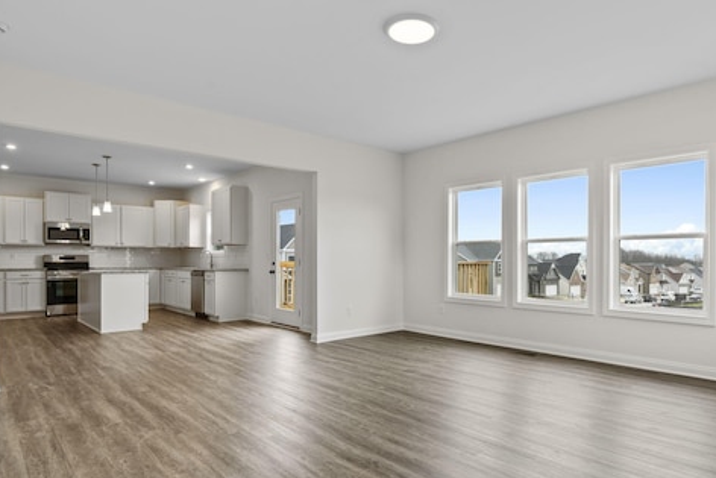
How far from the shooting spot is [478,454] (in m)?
2.55

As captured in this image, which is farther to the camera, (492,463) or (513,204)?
(513,204)

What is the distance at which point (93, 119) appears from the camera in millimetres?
4504

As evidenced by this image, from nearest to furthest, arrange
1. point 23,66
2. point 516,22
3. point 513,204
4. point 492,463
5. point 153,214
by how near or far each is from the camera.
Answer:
point 492,463 → point 516,22 → point 23,66 → point 513,204 → point 153,214

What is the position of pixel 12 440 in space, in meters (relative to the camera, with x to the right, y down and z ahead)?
(-2.09, 1.24, 3.03)

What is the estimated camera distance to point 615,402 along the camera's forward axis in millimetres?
3322

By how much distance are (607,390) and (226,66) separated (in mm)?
4207

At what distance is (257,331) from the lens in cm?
718

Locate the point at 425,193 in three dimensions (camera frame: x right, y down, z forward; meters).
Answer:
(1.02, -0.67, 6.74)

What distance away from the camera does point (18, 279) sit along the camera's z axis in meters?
9.16

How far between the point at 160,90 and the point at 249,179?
13.5ft

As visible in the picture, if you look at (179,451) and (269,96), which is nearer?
(179,451)

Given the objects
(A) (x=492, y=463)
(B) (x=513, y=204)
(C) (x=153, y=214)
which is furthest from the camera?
(C) (x=153, y=214)

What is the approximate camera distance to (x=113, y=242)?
10.2 meters

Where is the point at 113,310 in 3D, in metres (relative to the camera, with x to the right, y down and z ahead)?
(-3.62, 1.07, 7.30)

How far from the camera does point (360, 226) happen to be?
663cm

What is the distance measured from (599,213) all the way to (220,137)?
4225mm

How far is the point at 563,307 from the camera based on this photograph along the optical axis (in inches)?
196

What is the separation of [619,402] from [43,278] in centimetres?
1002

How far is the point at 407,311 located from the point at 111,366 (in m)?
3.84

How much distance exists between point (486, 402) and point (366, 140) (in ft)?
13.2

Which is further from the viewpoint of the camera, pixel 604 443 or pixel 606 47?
pixel 606 47

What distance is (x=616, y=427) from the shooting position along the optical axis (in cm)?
285
